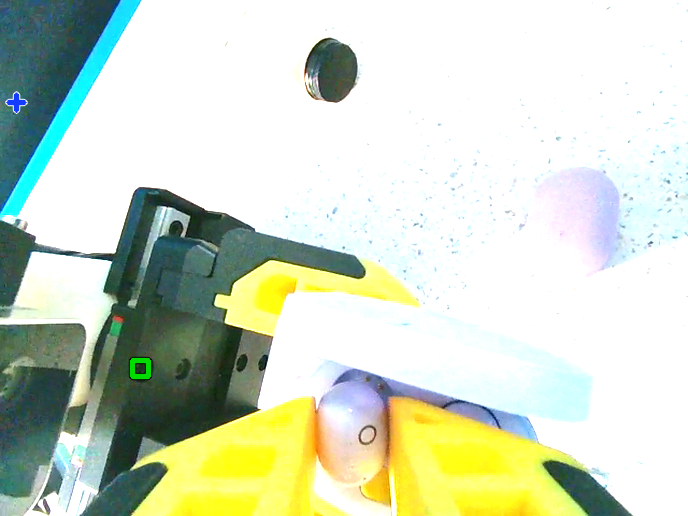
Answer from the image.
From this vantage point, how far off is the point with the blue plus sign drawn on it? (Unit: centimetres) Approx. 50.8 centimeters.
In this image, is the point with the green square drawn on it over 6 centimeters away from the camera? Yes.
